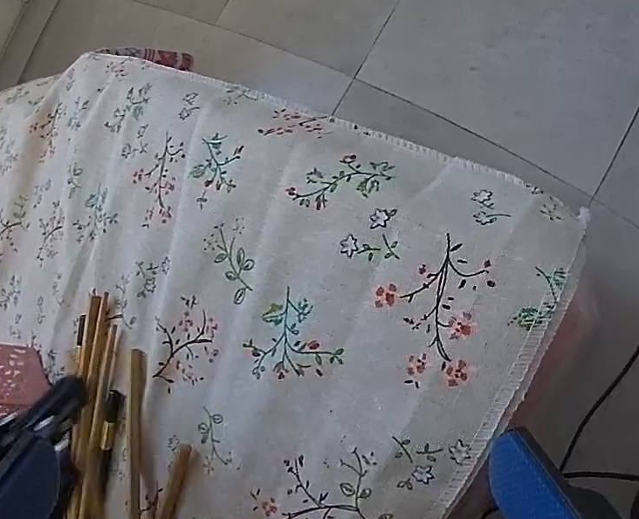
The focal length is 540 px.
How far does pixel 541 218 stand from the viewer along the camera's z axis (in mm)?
211

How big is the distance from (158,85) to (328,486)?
11.20 inches

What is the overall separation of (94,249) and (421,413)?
0.865 feet

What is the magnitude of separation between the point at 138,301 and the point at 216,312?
7.0cm

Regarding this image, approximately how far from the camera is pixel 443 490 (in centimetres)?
20.1

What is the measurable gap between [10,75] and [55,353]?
1105 millimetres

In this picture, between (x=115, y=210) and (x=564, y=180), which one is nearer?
(x=115, y=210)

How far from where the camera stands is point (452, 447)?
200 millimetres

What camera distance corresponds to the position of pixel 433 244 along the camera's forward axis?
22.0cm

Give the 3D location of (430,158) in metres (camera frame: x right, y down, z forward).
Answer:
(0.054, -0.049, 0.252)

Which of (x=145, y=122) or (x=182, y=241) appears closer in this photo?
(x=182, y=241)

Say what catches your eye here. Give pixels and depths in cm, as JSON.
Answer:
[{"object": "cloth", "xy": [329, 254], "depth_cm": 24.7}]

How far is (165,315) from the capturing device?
306 millimetres

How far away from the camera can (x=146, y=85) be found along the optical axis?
36.2 cm

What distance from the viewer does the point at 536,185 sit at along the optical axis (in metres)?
0.459

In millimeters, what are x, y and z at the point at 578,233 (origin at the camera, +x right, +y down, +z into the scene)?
(108, -12, 207)

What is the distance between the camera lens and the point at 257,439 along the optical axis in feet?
0.835

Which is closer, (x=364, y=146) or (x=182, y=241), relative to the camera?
(x=364, y=146)
